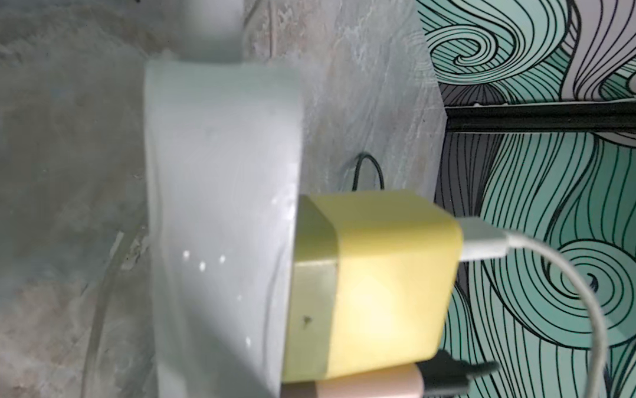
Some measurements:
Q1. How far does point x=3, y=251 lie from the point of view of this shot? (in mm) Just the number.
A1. 97

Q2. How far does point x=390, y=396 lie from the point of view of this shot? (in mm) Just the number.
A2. 134

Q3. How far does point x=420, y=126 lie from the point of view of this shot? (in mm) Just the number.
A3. 540

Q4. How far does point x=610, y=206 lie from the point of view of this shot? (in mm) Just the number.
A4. 660

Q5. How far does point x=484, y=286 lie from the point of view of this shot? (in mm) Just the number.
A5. 680

